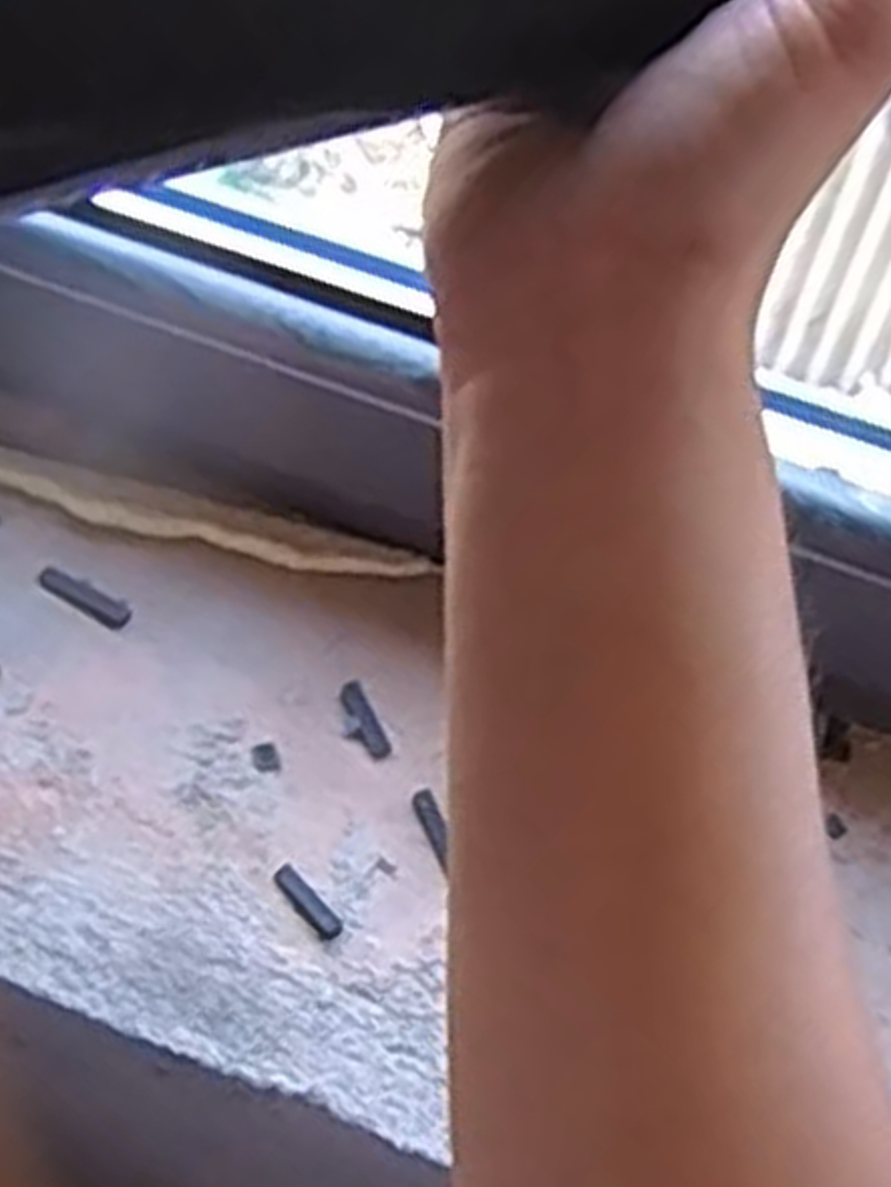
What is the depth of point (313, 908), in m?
0.57
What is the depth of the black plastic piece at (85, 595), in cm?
63.6
